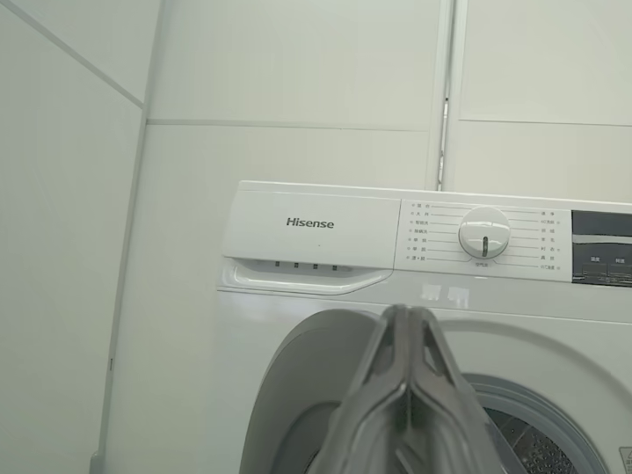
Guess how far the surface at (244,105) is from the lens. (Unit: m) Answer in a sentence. Its depth is about 1.170 m.
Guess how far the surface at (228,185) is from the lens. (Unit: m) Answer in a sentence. Its depth is about 1.181 m.
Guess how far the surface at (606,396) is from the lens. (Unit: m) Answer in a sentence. Its depth is about 0.374 m.
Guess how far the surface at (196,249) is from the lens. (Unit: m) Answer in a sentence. Its depth is about 1.199 m.
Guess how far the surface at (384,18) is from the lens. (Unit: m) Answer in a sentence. Its depth is about 1.062 m.
